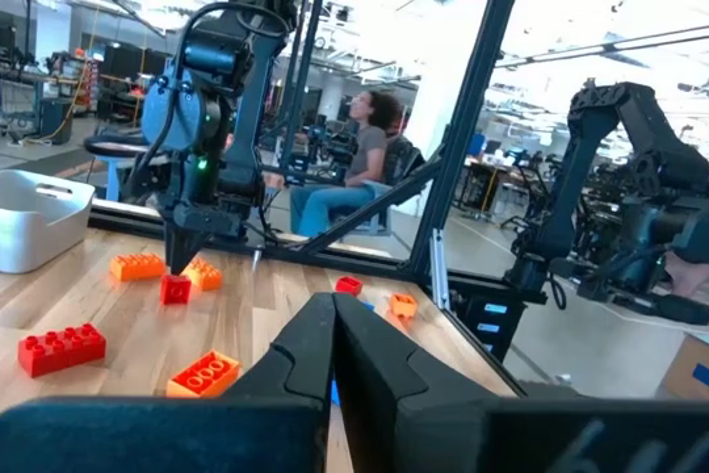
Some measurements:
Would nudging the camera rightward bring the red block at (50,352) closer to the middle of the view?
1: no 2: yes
1
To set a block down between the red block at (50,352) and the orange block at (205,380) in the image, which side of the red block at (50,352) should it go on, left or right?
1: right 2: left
1
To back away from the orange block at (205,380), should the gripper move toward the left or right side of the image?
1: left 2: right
2
